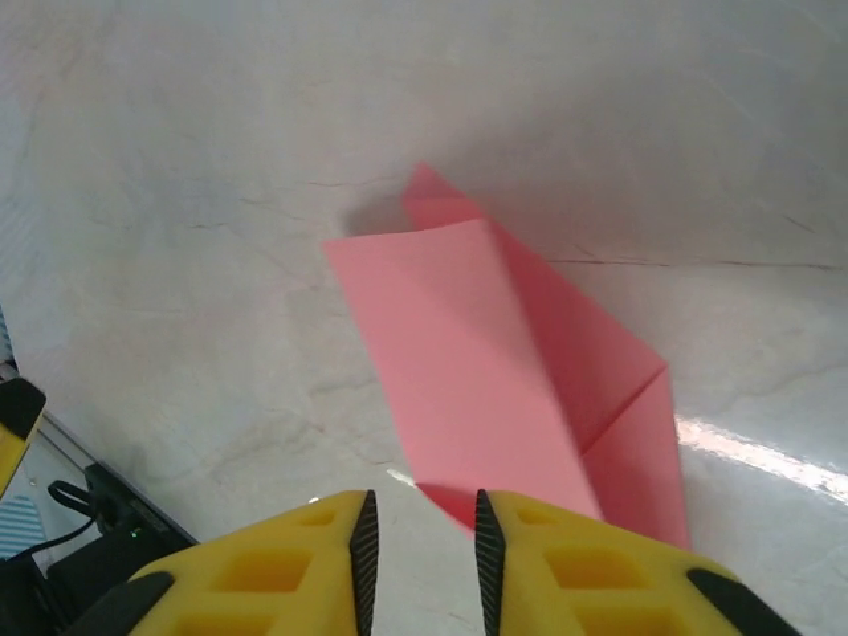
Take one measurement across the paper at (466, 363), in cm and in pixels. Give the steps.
True size ≈ 15.5 cm
Edge pixels: (326, 246), (687, 546)
Apparent size = √((687 − 326)² + (546 − 246)²) = 469 px
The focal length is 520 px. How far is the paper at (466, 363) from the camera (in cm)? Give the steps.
Depth = focal length × true size ÷ apparent size = 520 × 15.5 ÷ 469 = 17.2 cm
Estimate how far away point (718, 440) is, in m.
0.135
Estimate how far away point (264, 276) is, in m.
0.231
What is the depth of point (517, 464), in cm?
17.5
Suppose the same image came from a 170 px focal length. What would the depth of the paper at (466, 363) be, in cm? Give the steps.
Depth = focal length × true size ÷ apparent size = 170 × 15.5 ÷ 469 = 5.6 cm
